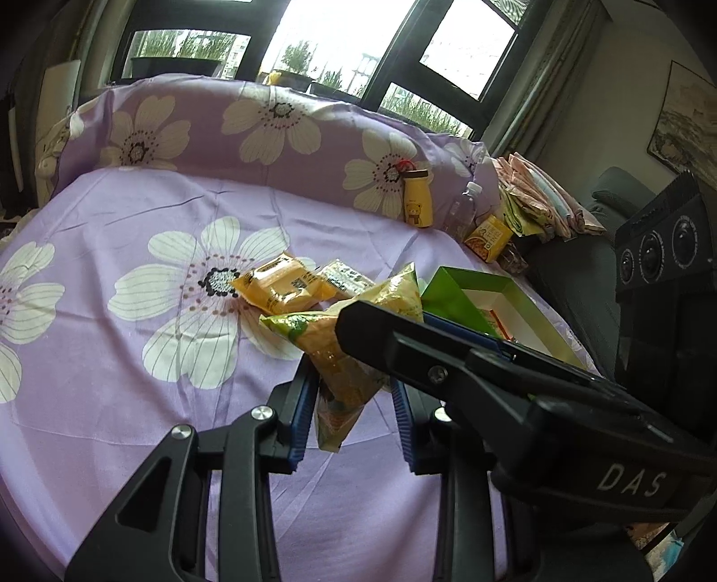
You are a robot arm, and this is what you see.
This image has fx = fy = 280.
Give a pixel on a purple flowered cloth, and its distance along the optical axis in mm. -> [135, 367], 162 millimetres
